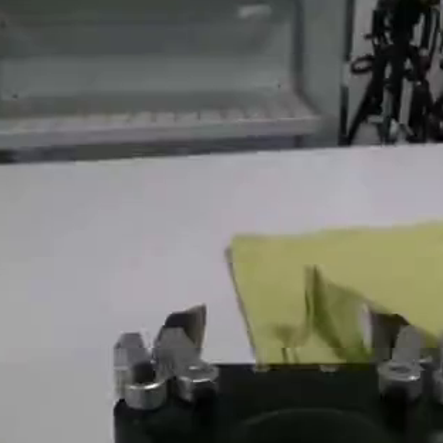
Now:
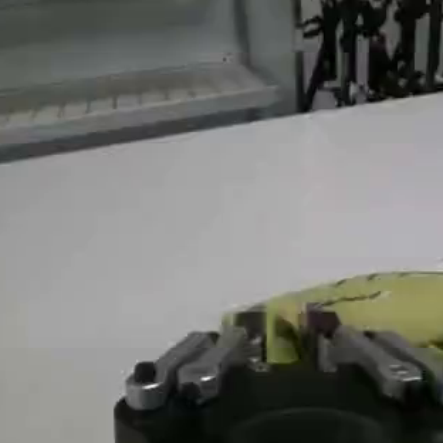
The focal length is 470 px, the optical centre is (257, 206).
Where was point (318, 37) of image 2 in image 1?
[368, 75]
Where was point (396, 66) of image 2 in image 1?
[440, 108]
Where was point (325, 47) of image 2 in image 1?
[374, 85]
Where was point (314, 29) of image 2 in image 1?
[365, 66]
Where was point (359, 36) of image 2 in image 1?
[405, 78]
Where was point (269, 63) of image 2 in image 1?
[318, 94]
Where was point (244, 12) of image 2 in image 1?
[302, 46]
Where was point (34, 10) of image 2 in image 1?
[116, 28]
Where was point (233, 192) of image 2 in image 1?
[269, 205]
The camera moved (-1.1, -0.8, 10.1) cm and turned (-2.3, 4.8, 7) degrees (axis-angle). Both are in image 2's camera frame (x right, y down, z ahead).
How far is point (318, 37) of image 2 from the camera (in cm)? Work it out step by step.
Match in image 1: (368, 75)
Lens distortion: small
Corrected for the turn = (368, 75) rotated by (2.3, -4.8, -7) degrees = (311, 46)
Disparity in y = 46 − 37 = 9 px, too small to triangulate
Estimated depth ≈ 132.1 cm
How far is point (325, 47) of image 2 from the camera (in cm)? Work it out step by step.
Match in image 1: (374, 85)
Lens distortion: small
Corrected for the turn = (374, 85) rotated by (2.3, -4.8, -7) degrees = (318, 56)
Disparity in y = 56 − 47 = 9 px, too small to triangulate
Estimated depth ≈ 128.8 cm
